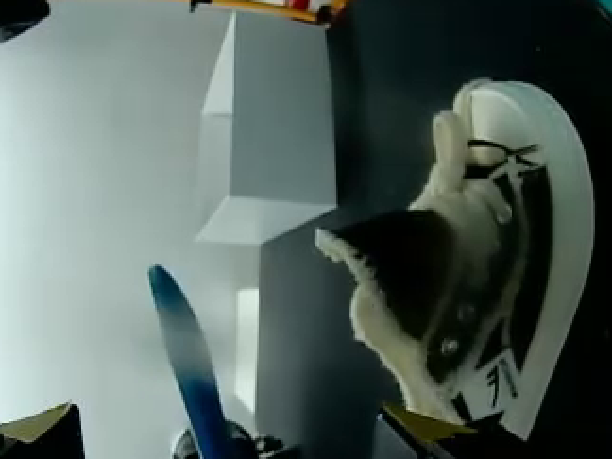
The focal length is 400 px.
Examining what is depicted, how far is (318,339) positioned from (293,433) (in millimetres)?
182

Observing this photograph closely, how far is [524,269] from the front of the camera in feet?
0.604

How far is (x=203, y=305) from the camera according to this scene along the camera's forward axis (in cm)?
156.6

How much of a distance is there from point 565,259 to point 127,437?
1.669 metres

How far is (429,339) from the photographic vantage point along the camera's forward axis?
0.176 metres

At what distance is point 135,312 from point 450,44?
1496 millimetres

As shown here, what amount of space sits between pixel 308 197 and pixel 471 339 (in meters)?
0.346

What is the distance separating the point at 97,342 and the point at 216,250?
62.6cm

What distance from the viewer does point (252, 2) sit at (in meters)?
1.359

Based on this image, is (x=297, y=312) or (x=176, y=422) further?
(x=176, y=422)

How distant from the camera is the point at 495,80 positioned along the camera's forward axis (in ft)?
0.865

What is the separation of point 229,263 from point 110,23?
1.372 meters

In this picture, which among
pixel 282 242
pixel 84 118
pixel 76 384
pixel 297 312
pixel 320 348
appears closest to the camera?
pixel 320 348

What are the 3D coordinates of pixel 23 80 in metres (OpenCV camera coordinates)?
(-1.292, -0.770, 1.468)

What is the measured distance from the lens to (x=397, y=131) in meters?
0.394

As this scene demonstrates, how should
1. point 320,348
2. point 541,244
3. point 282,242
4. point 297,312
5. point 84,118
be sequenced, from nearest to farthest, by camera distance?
point 541,244
point 320,348
point 297,312
point 282,242
point 84,118

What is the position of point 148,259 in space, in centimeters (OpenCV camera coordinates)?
(-63.5, 11.6, 152.5)

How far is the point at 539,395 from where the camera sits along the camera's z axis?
7.72 inches

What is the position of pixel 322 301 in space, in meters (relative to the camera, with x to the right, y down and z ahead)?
(0.023, 0.097, 0.539)

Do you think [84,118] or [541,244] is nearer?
[541,244]

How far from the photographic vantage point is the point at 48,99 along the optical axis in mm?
1496

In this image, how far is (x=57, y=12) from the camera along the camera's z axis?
158.9cm
